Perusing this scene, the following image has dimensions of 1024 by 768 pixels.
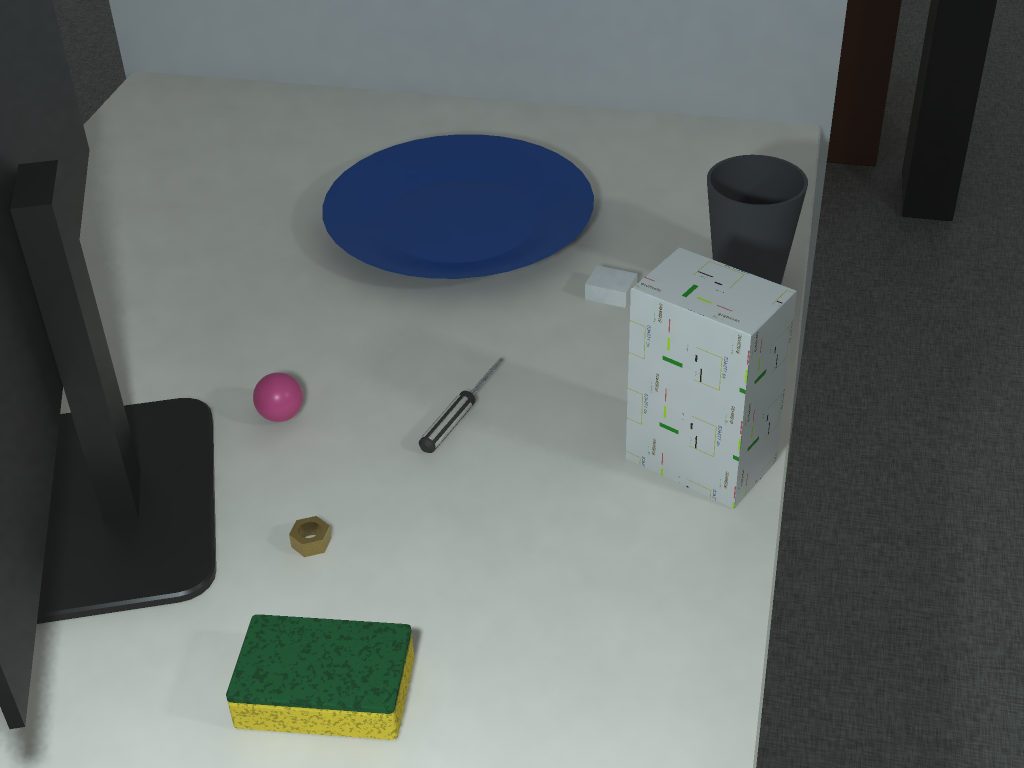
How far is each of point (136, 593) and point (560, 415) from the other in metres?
0.356

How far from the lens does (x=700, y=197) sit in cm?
136.8

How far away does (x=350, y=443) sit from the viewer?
43.30 inches

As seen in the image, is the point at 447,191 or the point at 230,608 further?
the point at 447,191

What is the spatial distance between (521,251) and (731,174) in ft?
0.669

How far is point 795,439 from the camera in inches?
79.60

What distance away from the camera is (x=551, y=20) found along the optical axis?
146.5 centimetres

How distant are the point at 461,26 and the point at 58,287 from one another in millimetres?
719

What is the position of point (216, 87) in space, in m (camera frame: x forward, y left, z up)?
(1.579, 0.334, 0.336)

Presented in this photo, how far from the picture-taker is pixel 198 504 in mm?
1037

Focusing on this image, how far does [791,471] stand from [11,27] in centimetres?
131.4

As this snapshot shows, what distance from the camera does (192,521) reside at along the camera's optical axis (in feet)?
3.356

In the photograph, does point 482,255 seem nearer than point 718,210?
No

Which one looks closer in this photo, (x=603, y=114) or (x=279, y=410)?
(x=279, y=410)

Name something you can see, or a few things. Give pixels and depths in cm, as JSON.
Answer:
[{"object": "nut", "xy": [309, 529], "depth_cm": 101.8}, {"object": "sponge", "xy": [322, 677], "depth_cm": 87.8}]

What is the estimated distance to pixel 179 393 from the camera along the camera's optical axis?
1.155 meters

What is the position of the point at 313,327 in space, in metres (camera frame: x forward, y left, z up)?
(1.220, 0.174, 0.049)

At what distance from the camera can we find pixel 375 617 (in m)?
0.959
